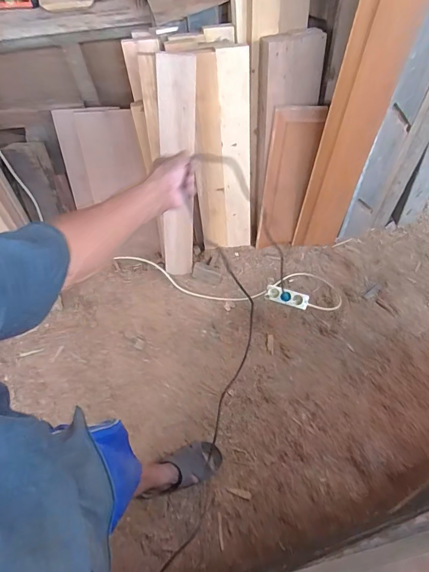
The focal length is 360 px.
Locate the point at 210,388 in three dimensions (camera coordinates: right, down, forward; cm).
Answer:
(-0.8, 37.5, 133.1)

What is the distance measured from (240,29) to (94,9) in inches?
16.48

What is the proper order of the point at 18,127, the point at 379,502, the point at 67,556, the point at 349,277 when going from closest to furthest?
the point at 67,556 → the point at 379,502 → the point at 18,127 → the point at 349,277

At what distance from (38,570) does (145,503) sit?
971 millimetres

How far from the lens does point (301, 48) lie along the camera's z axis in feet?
3.449

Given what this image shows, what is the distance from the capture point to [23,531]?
1.012ft

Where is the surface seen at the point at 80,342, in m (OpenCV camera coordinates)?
(-0.479, 0.204, 1.346)

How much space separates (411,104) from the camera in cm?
106.0

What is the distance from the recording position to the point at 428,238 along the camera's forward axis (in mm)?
1565

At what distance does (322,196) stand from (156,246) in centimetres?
67.7

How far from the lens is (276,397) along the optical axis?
130.3 cm

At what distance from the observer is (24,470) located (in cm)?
33.0

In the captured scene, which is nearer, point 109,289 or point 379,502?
point 379,502

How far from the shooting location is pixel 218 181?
4.147ft

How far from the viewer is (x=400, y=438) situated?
3.876ft

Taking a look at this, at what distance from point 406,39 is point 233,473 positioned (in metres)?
1.403

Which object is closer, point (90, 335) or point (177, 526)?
point (177, 526)

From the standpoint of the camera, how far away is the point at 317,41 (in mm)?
1031

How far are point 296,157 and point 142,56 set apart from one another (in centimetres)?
59.8

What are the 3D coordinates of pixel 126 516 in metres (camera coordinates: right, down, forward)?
(-0.264, 0.709, 1.150)

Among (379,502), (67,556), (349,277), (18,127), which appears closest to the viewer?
(67,556)

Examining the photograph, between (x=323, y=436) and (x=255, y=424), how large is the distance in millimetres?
233

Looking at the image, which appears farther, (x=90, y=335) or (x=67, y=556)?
(x=90, y=335)
